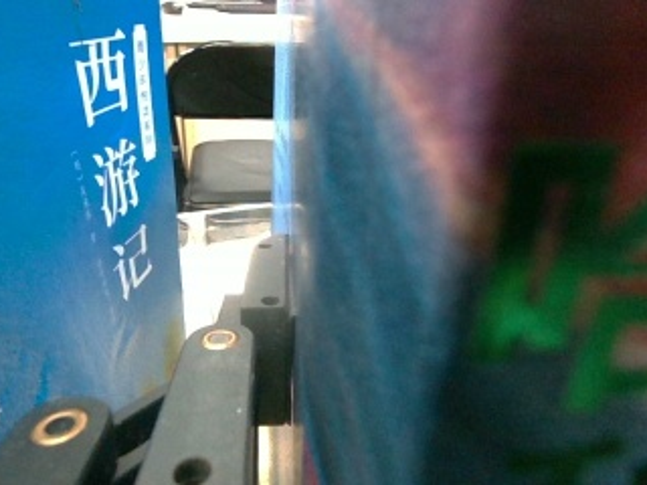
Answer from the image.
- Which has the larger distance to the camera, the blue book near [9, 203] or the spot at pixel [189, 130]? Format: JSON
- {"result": "spot at pixel [189, 130]"}
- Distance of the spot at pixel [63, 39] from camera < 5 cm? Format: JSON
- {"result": false}
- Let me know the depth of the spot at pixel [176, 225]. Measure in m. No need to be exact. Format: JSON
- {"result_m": 0.19}
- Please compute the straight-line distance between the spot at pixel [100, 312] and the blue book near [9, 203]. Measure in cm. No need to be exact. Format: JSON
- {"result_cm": 5}
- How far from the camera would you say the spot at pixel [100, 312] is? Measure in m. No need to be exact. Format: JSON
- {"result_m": 0.14}
